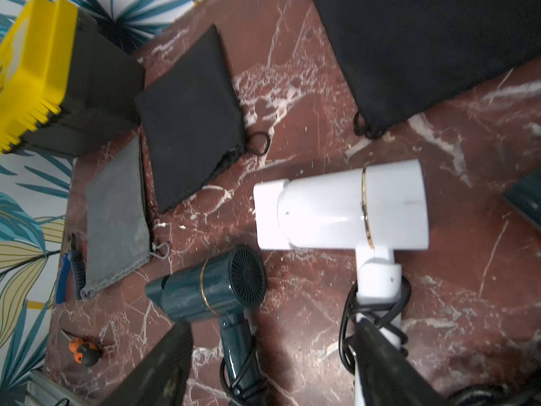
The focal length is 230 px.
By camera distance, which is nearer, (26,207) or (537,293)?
(537,293)

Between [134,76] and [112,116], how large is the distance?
0.103 metres

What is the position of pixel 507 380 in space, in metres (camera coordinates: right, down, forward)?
(0.176, 0.123, 0.170)

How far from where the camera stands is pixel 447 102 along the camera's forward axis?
211 millimetres

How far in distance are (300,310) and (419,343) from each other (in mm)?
112

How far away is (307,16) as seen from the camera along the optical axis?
0.304 meters

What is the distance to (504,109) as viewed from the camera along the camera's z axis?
0.625 feet

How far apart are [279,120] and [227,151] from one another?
0.273 feet

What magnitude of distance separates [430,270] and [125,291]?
1.578 ft

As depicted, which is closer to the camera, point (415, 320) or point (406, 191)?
point (406, 191)

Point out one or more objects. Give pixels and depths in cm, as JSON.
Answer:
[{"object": "white hair dryer", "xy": [339, 207], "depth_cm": 18.5}]

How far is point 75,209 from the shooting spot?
588 mm

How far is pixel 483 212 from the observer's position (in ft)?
0.620

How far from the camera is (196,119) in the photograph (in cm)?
37.6

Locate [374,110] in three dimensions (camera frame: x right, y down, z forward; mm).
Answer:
(107, -89, 233)

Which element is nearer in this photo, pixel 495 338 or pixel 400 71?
pixel 495 338

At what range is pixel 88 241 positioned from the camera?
50.8cm

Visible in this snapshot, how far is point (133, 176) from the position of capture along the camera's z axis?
452 mm
